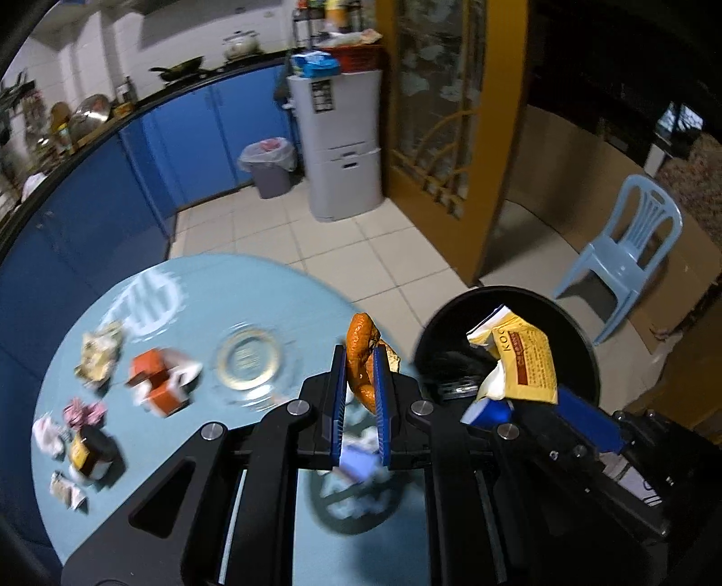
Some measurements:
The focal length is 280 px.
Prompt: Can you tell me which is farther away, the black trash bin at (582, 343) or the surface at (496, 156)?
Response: the surface at (496, 156)

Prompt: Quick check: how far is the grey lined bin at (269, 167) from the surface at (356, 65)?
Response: roughly 75.7 centimeters

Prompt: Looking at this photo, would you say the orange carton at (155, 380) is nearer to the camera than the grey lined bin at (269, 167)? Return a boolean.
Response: true

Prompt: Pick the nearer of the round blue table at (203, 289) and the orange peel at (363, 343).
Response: the orange peel

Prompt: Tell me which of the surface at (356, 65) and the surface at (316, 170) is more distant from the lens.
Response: the surface at (316, 170)

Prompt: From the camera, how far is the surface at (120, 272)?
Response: roughly 74.3 centimeters

